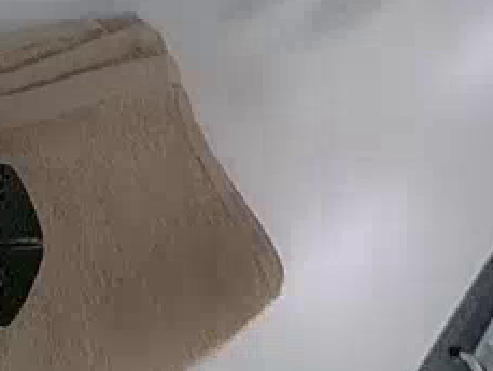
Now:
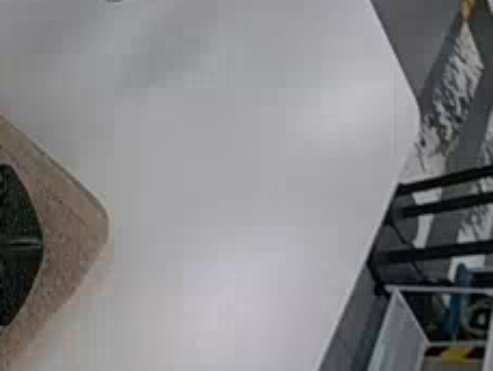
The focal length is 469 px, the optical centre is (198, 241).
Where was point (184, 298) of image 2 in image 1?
[328, 247]
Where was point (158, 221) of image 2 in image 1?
[312, 177]
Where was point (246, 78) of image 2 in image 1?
[406, 39]
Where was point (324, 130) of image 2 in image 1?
[480, 92]
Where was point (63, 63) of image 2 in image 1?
[245, 32]
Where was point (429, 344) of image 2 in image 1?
out of view
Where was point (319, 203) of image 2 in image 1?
[465, 168]
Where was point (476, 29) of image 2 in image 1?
out of view
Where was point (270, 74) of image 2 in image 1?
[431, 34]
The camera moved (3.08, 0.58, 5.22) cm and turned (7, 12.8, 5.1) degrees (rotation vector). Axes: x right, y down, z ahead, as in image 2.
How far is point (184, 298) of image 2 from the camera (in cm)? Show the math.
In image 1: (328, 247)
Lens distortion: small
Corrected for the turn = (328, 247) rotated by (-7, -12.8, -5.1) degrees = (223, 297)
Disparity in x = 223 − 184 = 39 px
Pixels from centre = 223 − 198 = 25 px
Depth = (focal length × move right − pixels from centre × move ahead) ÷ disparity = (469 × 3.08 − 25 × 5.22) ÷ 39 = (1444.52 − 130.5) ÷ 39 = 1314.02 ÷ 39 = 33.7 cm
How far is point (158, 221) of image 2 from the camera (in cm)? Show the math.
In image 1: (312, 177)
Lens distortion: small
Corrected for the turn = (312, 177) rotated by (-7, -12.8, -5.1) degrees = (201, 231)
Disparity in x = 201 − 158 = 43 px
Pixels from centre = 201 − 198 = 3 px
Depth = (focal length × move right − pixels from centre × move ahead) ÷ disparity = (469 × 3.08 − 3 × 5.22) ÷ 43 = (1444.52 − 15.66) ÷ 43 = 1428.86 ÷ 43 = 33.2 cm
